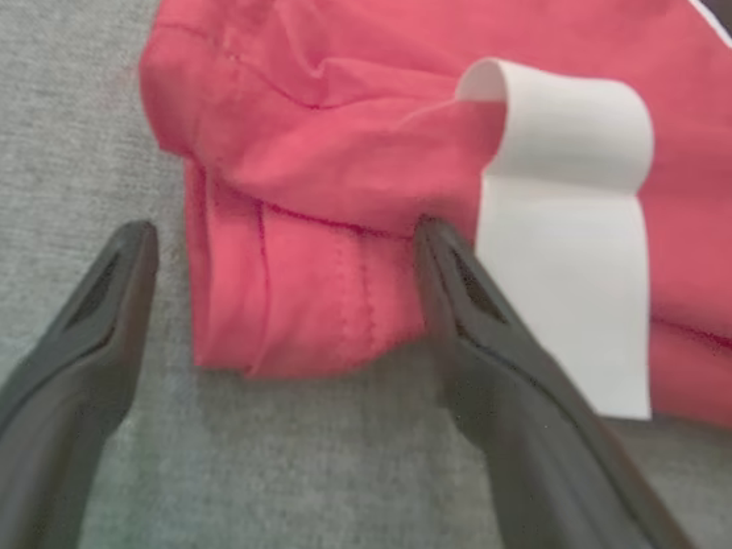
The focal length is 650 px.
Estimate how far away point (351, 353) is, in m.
0.099
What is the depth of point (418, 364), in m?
0.108
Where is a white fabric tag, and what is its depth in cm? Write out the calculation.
Pixel: (563, 218)
Endpoints: (476, 238), (646, 240)
Span in pixels = sqrt((646 - 476)**2 + (240 - 238)**2) = 170 px
Physical span ~ 2.7 cm
Distance = focal length * physical span / span in pixels = 650 * 2.7 / 170 = 10.3 cm
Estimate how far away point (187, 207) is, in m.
0.114
